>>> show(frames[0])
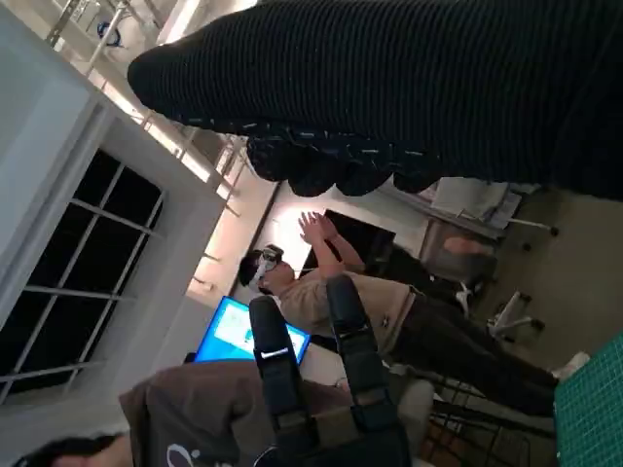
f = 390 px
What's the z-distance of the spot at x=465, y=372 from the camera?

The depth is 1188 millimeters.

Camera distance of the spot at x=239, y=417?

The camera is 663 millimeters from the spot at x=239, y=417.

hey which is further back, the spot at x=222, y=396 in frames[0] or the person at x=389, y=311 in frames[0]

I'd go with the person at x=389, y=311 in frames[0].

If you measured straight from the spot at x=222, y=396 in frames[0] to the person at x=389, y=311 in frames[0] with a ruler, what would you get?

It's about 651 millimeters.

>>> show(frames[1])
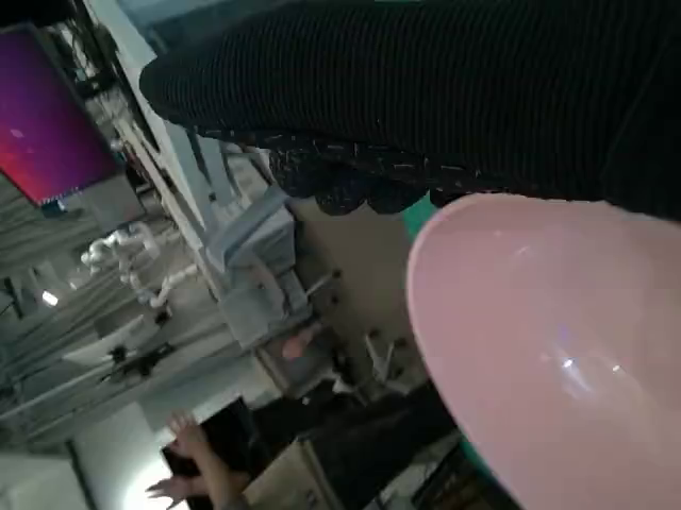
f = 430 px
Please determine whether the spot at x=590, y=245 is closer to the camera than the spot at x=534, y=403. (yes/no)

Yes.

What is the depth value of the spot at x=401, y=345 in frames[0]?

Roughly 1203 millimeters from the viewpoint.

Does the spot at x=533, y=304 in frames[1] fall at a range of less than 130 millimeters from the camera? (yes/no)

No.

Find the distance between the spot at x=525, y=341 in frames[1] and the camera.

Approximately 223 millimeters.

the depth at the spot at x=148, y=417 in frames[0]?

Around 682 millimeters.

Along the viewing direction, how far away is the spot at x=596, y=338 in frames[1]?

The camera is 205 millimeters from the spot at x=596, y=338 in frames[1].

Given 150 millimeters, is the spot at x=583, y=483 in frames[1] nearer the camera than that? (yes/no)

No.

